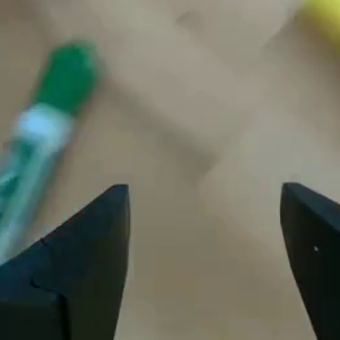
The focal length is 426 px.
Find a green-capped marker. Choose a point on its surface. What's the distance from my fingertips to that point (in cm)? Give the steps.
Where the fingertips would meet: pixel (213, 205), depth ≈ 10.9 cm
Green-capped marker: pixel (13, 201), depth ≈ 13.9 cm
Ahead = object depth − fingertip depth = 13.9 − 10.9 = 3.0 cm
Right of the fingertips ≈ -6.3 cm
Down from the fingertips ≈ 0.4 cm
Total distance = √(ahead² + right² + down²) = √(3.0² + (-6.3)² + 0.4²) = 7.0 cm
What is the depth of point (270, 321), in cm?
14.3
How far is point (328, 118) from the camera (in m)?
0.156
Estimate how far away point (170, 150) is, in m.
0.156
